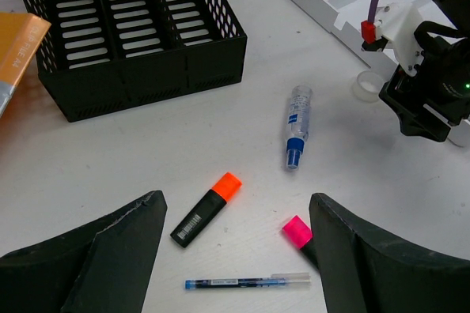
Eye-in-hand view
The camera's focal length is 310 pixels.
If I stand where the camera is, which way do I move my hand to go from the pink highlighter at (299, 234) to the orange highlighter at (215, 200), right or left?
left
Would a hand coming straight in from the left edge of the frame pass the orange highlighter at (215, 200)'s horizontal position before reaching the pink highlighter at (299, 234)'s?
yes
